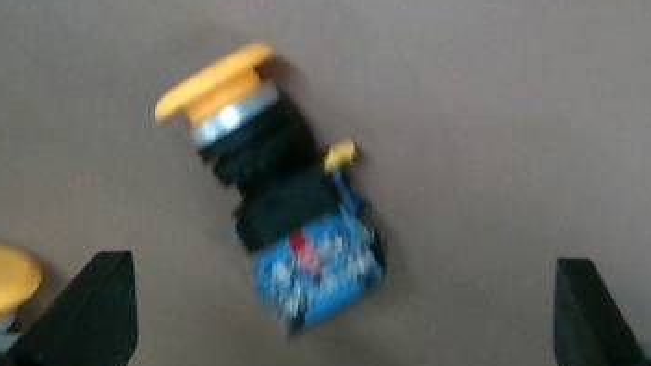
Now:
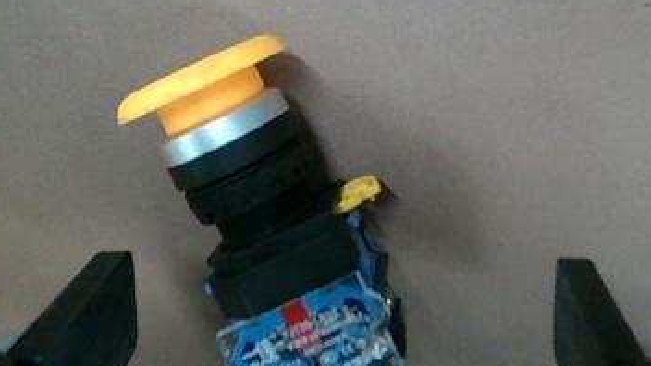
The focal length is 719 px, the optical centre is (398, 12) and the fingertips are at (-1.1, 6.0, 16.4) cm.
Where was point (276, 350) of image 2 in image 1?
[288, 269]
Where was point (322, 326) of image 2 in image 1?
[319, 248]
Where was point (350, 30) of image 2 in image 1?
[322, 33]
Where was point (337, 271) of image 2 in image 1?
[326, 207]
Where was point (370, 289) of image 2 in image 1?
[353, 219]
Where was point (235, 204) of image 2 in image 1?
[247, 170]
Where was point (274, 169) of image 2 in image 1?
[273, 142]
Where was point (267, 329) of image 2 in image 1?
[280, 254]
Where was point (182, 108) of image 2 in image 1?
[201, 103]
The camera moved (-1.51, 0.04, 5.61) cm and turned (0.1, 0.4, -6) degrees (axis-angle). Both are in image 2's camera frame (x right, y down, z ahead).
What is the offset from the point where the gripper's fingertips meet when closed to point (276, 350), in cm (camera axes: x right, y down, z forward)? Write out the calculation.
In image 1: (288, 269)
Lens distortion: small
Corrected for the turn = (288, 269) rotated by (-0.1, -0.4, 6) degrees = (256, 258)
Shift in y = 258 - 350 = -92 px
Pixels from centre = 258 - 12 = 246 px
Depth = (focal length × move down - pixels from centre × move ahead) / shift = (719 × 0.04 - 246 × 5.61) / (-92) = (28.76 - 1380.06) / (-92) = -1351.3 / (-92) = 14.7 cm
Right of the camera = (x - centre x) × depth / focal length = (276 - 398) × 14.7 / 719 = -2.5 cm
Down from the camera = (y - centre y) × depth / focal length = (350 - 12) × 14.7 / 719 = 6.9 cm
From the fingertips = (right, down, depth) - fingertips = (-2.5, 6.9, 14.7) - (-1.1, 6.0, 16.4) = (-1.4, 0.9, -1.7) cm
Would closing now pinch that exact spot? yes
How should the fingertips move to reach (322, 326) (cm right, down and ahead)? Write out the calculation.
In image 1: (319, 248)
Lens distortion: small
Corrected for the turn = (319, 248) rotated by (-0.1, -0.4, 6) degrees = (290, 240)
Shift in y = 240 - 326 = -86 px
Pixels from centre = 240 - 12 = 228 px
Depth = (focal length × move down - pixels from centre × move ahead) / shift = (719 × 0.04 - 228 × 5.61) / (-86) = (28.76 - 1279.08) / (-86) = -1250.32 / (-86) = 14.5 cm
Right of the camera = (x - centre x) × depth / focal length = (322 - 398) × 14.5 / 719 = -1.5 cm
Down from the camera = (y - centre y) × depth / focal length = (326 - 12) × 14.5 / 719 = 6.3 cm
From the fingertips = (right, down, depth) - fingertips = (-1.5, 6.3, 14.5) - (-1.1, 6.0, 16.4) = (-0.4, 0.3, -1.9) cm
Would closing now pinch that exact spot? yes
